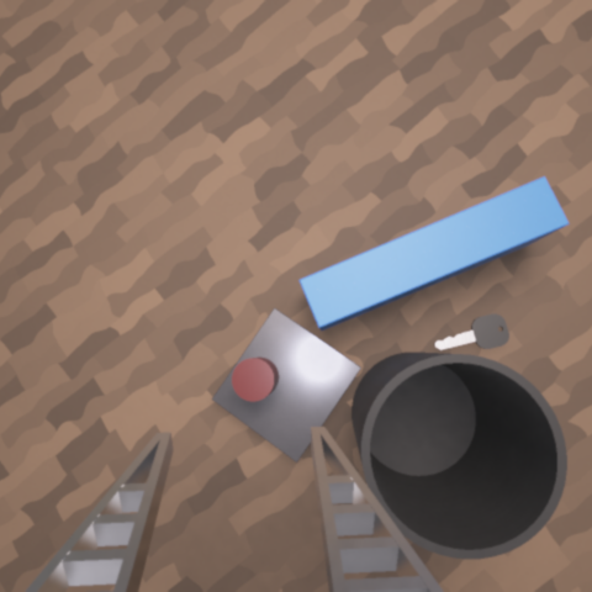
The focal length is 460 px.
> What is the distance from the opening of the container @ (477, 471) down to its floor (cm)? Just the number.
13.0
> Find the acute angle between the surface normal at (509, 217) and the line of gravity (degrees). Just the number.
0
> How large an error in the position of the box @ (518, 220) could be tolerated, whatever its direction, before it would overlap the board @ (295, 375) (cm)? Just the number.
0.6
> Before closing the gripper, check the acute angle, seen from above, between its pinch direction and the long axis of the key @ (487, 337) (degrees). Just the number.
12
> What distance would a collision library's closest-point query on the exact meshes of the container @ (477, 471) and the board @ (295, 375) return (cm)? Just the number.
0.5
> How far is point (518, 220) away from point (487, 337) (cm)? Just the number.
9.8
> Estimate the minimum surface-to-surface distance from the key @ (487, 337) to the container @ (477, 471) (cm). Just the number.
0.6
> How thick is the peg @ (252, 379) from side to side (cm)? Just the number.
3.1
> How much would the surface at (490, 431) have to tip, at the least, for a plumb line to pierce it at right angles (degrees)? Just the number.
90
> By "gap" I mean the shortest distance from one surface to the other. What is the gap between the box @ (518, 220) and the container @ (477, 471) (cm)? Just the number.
3.9
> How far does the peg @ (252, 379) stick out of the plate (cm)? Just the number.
3.1
